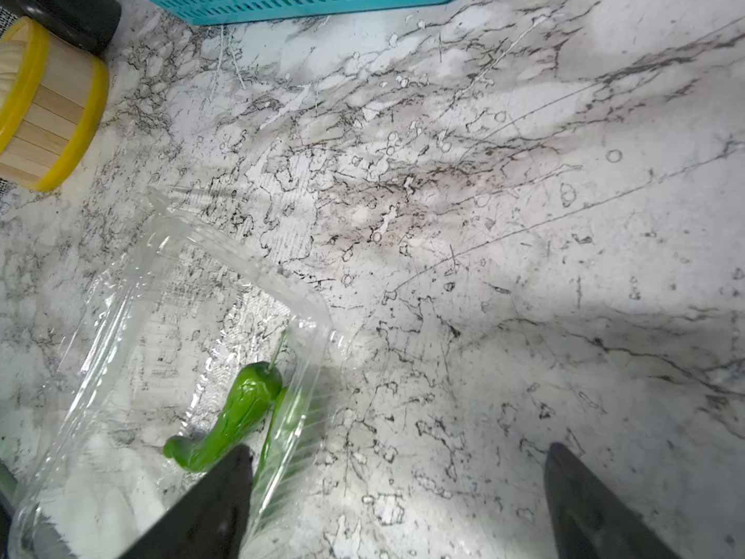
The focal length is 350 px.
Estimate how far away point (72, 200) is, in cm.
37.7
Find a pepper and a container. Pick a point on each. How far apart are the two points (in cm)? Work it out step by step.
Pepper: at (256, 387), depth ≈ 16.5 cm
Container: at (51, 96), depth ≈ 35.9 cm
Gap in the image plane ≈ 36.1 cm
Depth gap = 35.9 - 16.5 = 19.4 cm
Distance = √(gap in the image plane² + depth gap²) = √(36.1² + 19.4²) = 41.0 cm
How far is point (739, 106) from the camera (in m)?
0.131
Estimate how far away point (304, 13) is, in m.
0.254
